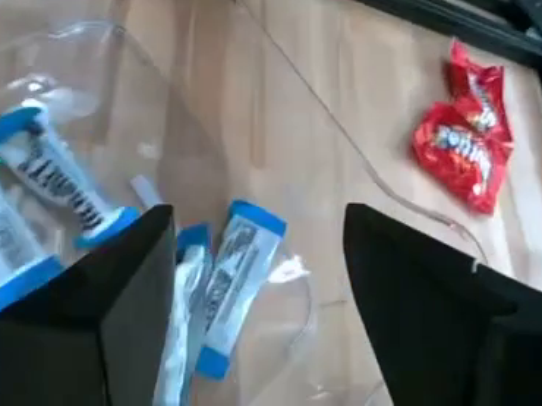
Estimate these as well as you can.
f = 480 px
How much more must the gripper move forward for its fingers to be level with the packet at (465, 157)? [inches]
Answer: 9.4 in
Relative to the gripper, is the packet at (465, 157) on the left? Answer yes or no.
Answer: No
